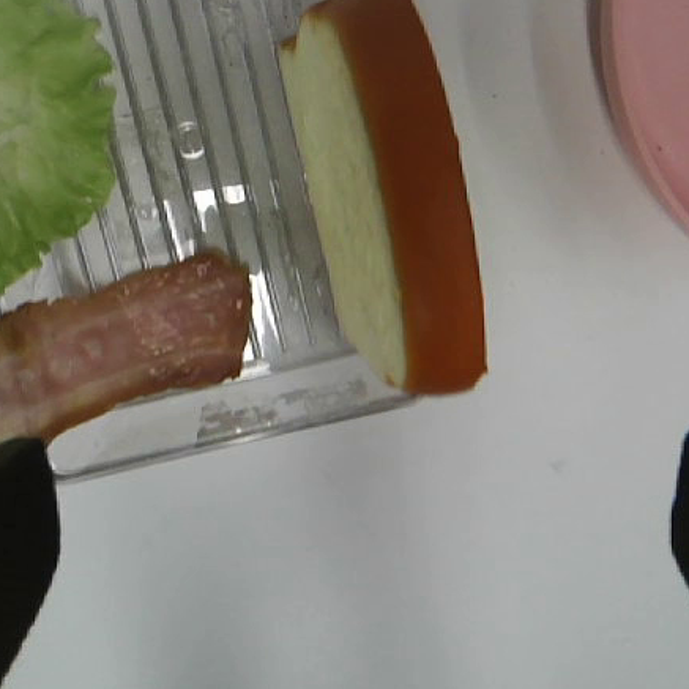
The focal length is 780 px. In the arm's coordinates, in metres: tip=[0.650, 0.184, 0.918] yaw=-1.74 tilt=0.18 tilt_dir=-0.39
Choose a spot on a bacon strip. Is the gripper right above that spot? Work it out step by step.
Bacon strip: pixel (55, 364)
Where the gripper would land: (339, 287)
Gap right in the picture ≈ -0.097 m
Gap up in the picture ≈ -0.027 m
Picture right, in the arm's axes = (cos(yaw), sin(yaw)) = (cos(-1.74), sin(-1.74)) = (-0.168, -0.986)
Picture up, in the arm's axes = (-sin(yaw), cos(yaw)) = (0.986, -0.168)
Move = gap right × picture right + gap up × picture up = -0.097 × (-0.168, -0.986) + (-0.027) × (0.986, -0.168) = (-0.010, 0.100) m
Target = tip + move = (0.650, 0.184) + (-0.010, 0.100) = (0.640, 0.284) m
Length of the move = √((-0.010)² + 0.100²) = 0.100 m
Lined up (within 0.02 m)? 0.100 ≥ 0.02, so no
